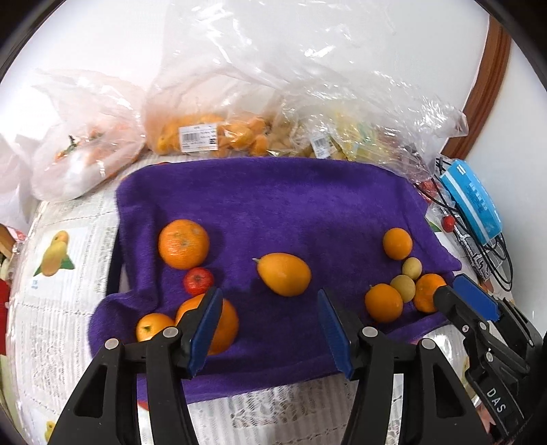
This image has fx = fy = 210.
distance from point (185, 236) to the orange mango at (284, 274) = 8.2cm
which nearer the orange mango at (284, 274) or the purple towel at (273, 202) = the orange mango
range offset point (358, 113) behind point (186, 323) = 11.9cm
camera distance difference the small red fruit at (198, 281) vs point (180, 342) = 7.8cm
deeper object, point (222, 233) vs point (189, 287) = point (222, 233)
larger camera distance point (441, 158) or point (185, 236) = point (441, 158)
